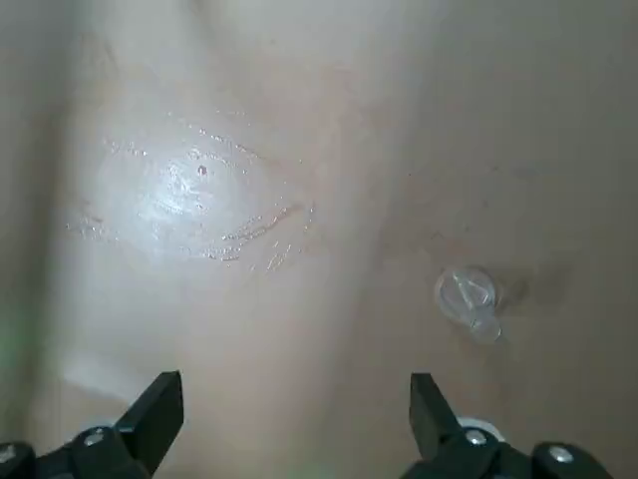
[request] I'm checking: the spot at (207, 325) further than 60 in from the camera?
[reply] no
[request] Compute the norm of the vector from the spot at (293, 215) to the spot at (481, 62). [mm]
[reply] ~358 mm
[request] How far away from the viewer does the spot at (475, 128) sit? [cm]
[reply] The spot at (475, 128) sits about 56.4 cm away.
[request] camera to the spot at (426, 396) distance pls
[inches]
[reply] Its depth is about 4.6 in.
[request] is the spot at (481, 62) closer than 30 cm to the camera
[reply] no
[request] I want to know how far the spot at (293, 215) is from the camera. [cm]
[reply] Its depth is about 63.4 cm.
